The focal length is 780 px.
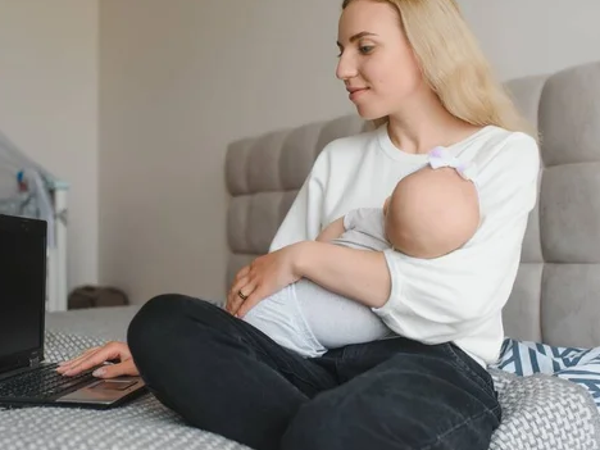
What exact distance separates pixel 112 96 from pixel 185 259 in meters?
0.95

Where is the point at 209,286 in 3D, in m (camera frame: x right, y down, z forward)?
(-0.30, 0.20, 2.56)

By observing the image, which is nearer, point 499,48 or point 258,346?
point 258,346

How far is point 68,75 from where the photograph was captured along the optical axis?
3.33 metres

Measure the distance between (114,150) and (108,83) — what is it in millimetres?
300

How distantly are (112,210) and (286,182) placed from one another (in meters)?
1.48

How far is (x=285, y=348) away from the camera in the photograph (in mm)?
923

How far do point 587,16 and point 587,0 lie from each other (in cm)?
3

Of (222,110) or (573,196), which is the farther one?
(222,110)

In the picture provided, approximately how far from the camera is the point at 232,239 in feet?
7.43

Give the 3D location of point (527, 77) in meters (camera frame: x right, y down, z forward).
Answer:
(0.42, -0.27, 1.46)

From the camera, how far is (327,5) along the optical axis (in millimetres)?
2043

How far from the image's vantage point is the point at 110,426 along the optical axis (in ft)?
2.55

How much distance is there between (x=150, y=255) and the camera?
296 cm

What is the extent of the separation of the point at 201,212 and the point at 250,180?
48 cm

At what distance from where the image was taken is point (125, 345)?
110cm

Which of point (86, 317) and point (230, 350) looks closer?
point (230, 350)

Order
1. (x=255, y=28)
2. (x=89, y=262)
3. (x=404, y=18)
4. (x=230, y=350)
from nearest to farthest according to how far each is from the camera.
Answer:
(x=230, y=350)
(x=404, y=18)
(x=255, y=28)
(x=89, y=262)

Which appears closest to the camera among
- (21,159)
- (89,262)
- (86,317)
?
(86,317)

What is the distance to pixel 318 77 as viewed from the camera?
2.08m

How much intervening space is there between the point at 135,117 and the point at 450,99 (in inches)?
86.8

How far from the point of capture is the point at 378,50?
1073 mm

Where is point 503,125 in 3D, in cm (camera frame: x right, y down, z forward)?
(28, -14, 111)
